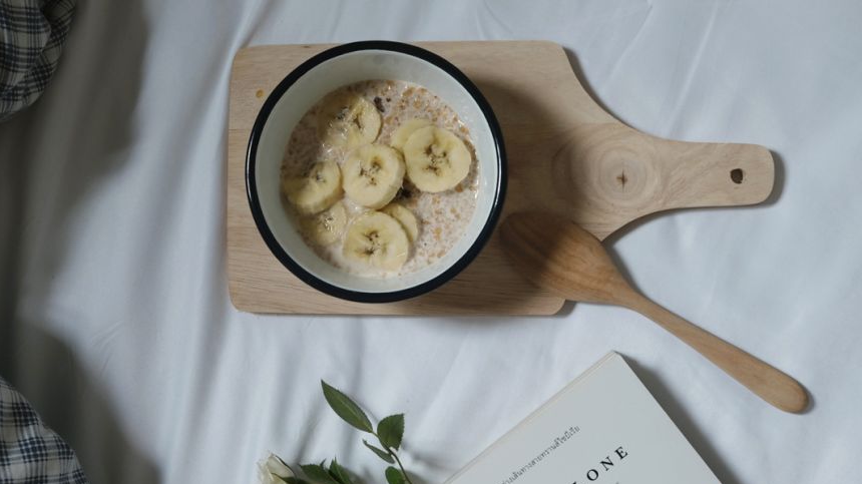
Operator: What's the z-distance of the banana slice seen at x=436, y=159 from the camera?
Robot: The banana slice seen at x=436, y=159 lies at roughly 58 centimeters from the camera.
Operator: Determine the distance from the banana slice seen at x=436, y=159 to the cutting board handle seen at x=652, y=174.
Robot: The 3D distance between the banana slice seen at x=436, y=159 and the cutting board handle seen at x=652, y=174 comes to 12 centimeters.
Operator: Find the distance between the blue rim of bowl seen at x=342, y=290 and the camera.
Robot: Seen from the camera, the blue rim of bowl seen at x=342, y=290 lies at a depth of 56 centimeters.
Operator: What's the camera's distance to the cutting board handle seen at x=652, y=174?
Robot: Relative to the camera, the cutting board handle seen at x=652, y=174 sits at a depth of 59 centimeters.
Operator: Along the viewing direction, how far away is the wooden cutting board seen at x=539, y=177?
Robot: The distance from the camera to the wooden cutting board seen at x=539, y=177 is 59 centimeters.
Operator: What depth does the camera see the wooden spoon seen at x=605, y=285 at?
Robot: The distance between the lens and the wooden spoon seen at x=605, y=285 is 58 centimeters.
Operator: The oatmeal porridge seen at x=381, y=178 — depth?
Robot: The oatmeal porridge seen at x=381, y=178 is at a depth of 58 centimeters.
